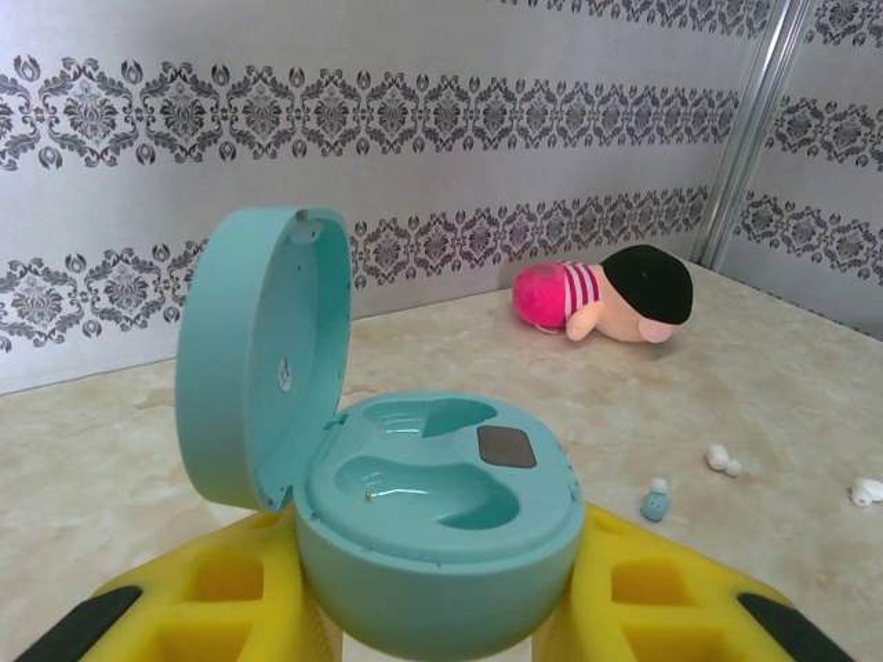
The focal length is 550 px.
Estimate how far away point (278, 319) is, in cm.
8.2
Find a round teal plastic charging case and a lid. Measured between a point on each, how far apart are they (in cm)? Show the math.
Round teal plastic charging case: pixel (439, 506), depth ~ 7.6 cm
Lid: pixel (237, 454), depth ~ 5.7 cm
Gap in the image plane ~ 2.4 cm
Depth gap = 7.6 - 5.7 = 1.9 cm
Distance = sqrt(gap in the image plane**2 + depth gap**2) = sqrt(2.4**2 + 1.9**2) = 3.1 cm
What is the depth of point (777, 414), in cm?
48.3
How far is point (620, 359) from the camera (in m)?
0.55
